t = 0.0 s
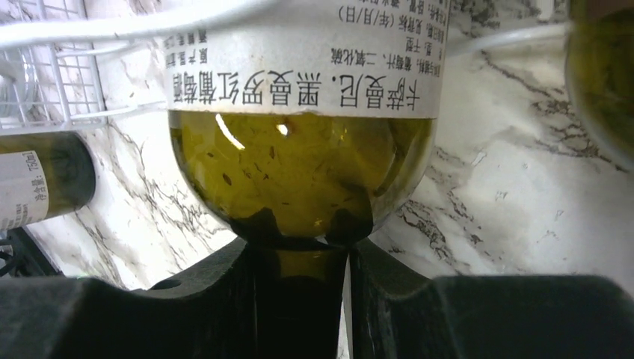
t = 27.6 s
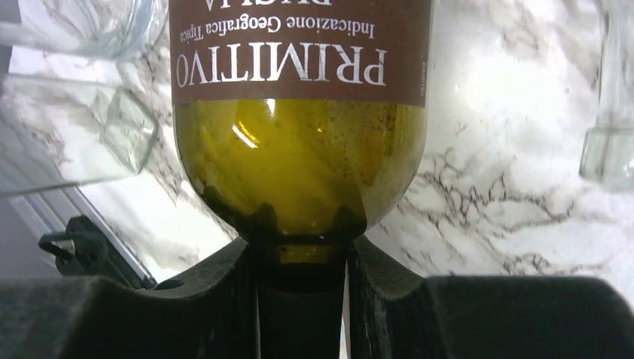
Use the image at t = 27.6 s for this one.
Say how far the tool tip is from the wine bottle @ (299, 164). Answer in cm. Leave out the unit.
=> 7.0
